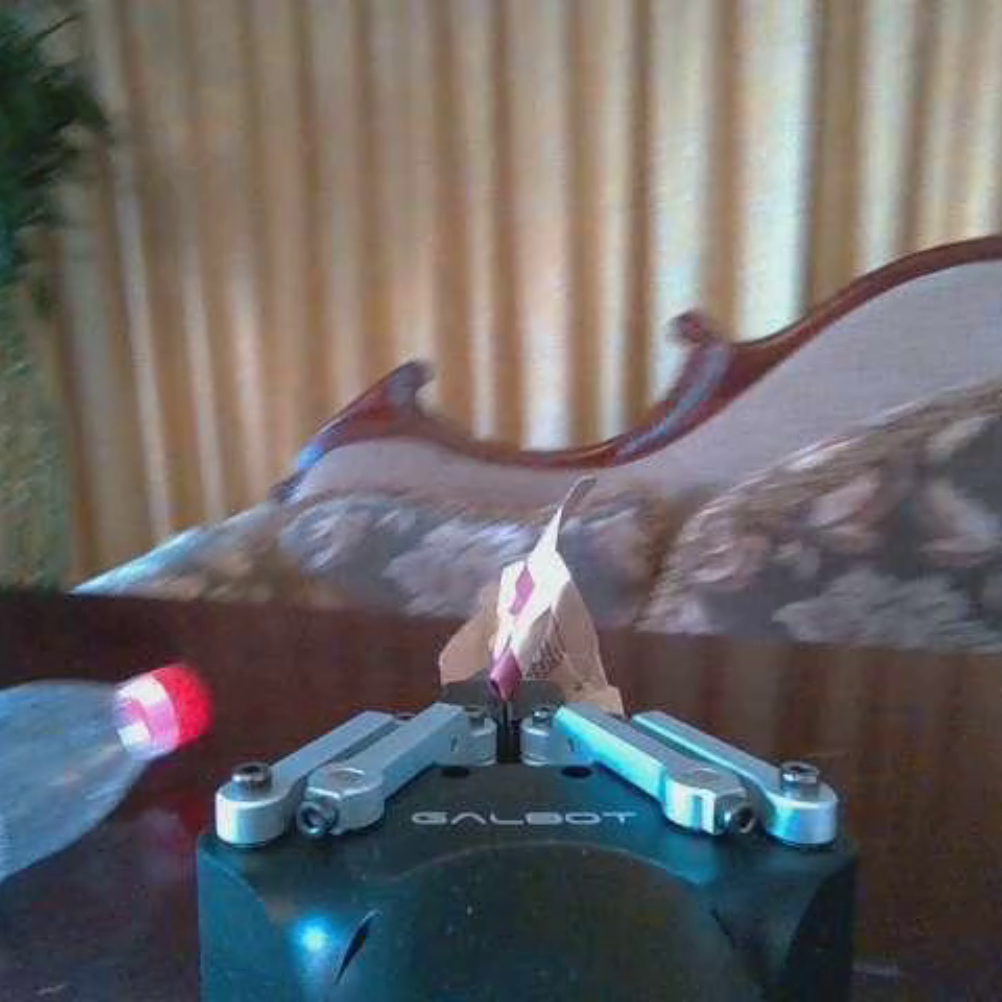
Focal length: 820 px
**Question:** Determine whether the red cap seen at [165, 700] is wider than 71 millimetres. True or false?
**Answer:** False.

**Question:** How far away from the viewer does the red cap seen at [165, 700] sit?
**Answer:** It's 320 millimetres away.

